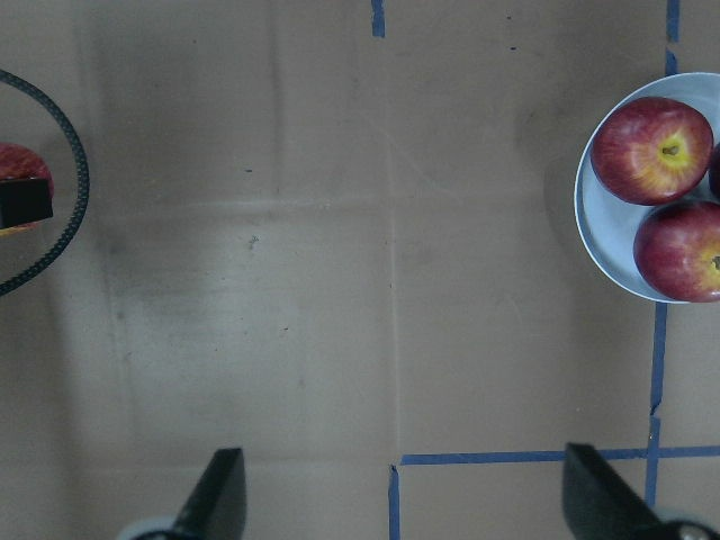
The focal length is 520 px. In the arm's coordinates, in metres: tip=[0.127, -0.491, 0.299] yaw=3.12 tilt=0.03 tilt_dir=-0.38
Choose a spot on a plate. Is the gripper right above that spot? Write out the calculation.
Plate: pixel (591, 219)
Going straight down, the gripper lands at: (387, 305)
Gap right in the picture ≈ 0.169 m
Gap up in the picture ≈ 0.071 m
Picture right, in the arm's axes = (cos(yaw), sin(yaw)) = (cos(3.12), sin(3.12)) = (-1.000, 0.022)
Picture up, in the arm's axes = (-sin(yaw), cos(yaw)) = (-0.022, -1.000)
Move = gap right × picture right + gap up × picture up = 0.169 × (-1.000, 0.022) + 0.071 × (-0.022, -1.000) = (-0.171, -0.067) m
Target = tip + move = (0.127, -0.491) + (-0.171, -0.067) = (-0.044, -0.558) m
Distance to move = √((-0.171)² + (-0.067)²) = 0.184 m
Lined up (within 0.02 m)? 0.184 ≥ 0.02, so no
